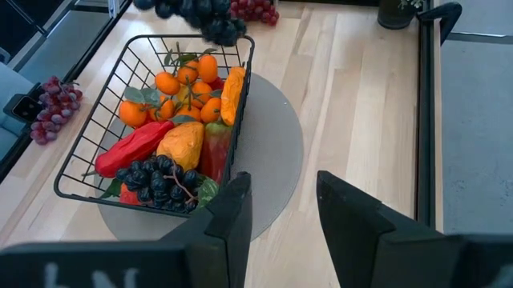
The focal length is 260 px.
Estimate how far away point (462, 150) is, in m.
1.194
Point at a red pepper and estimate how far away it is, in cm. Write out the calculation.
Position in the image: (132, 148)
Opposite edges: (97, 173), (172, 122)
Size in the image = sqrt((172 - 97)^2 + (173 - 122)^2) = 91 px
Physical size ≈ 12.7 cm
Distance from the camera = focal length * physical size / size in the image = 260 * 12.7 / 91 = 36.3 cm
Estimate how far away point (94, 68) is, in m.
0.602
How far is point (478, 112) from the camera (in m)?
1.279
